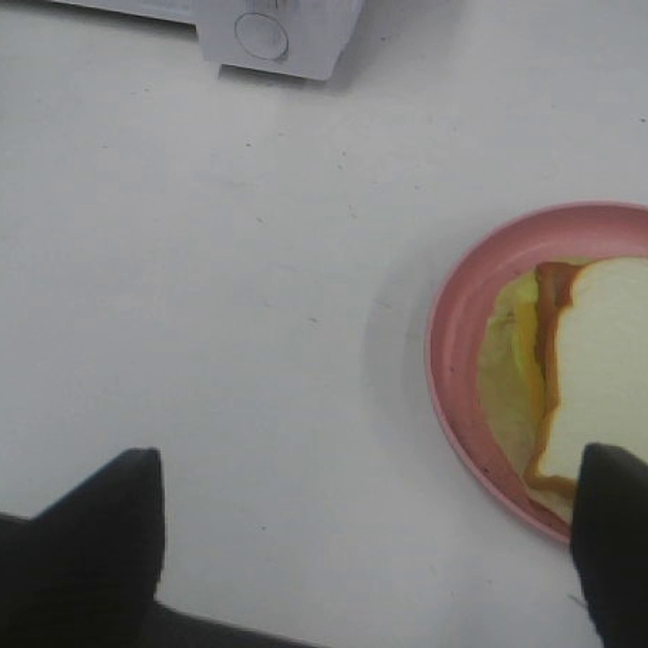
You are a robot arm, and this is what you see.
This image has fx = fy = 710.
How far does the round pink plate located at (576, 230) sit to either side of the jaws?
It's 13.0 centimeters to the right.

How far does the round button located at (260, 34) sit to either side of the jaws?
It's 6.3 centimeters to the left.

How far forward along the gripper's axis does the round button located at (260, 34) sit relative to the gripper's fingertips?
Looks like 40.3 centimeters.

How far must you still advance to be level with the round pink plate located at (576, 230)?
Approx. 31.2 centimeters.

